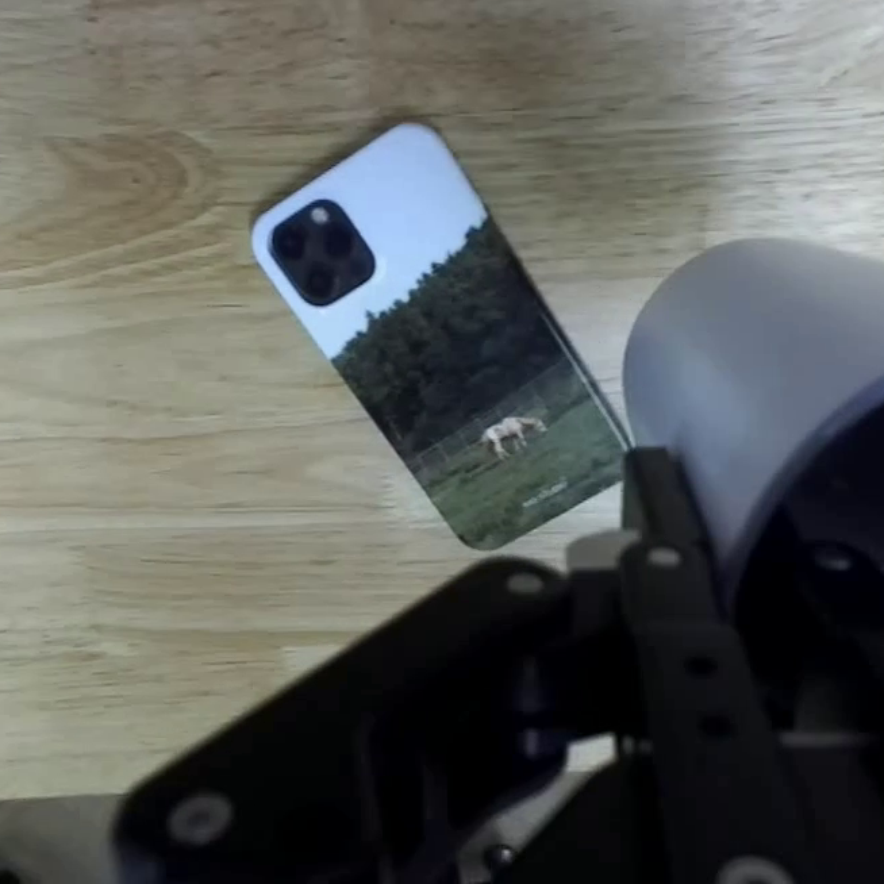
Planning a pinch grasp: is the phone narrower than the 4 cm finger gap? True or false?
False.

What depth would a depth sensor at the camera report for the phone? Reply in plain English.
It's roughly 33.3 cm from the lens.

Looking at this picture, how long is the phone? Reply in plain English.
It's 15.0 cm long.

